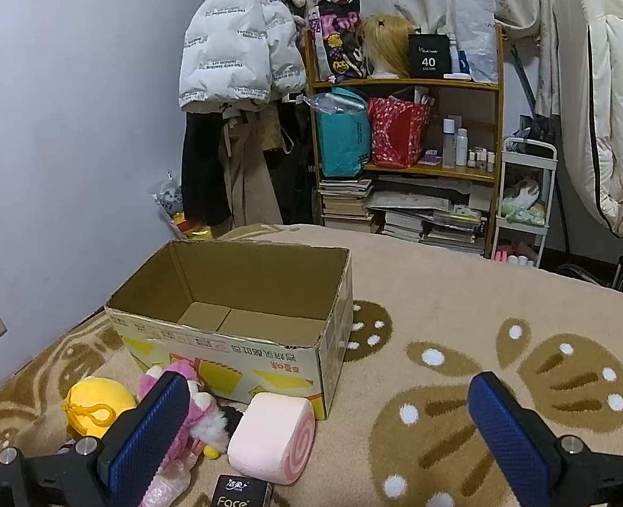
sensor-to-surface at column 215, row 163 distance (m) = 1.18
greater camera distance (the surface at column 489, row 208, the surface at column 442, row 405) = surface at column 489, row 208
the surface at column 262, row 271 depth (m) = 0.40
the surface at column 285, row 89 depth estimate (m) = 1.05
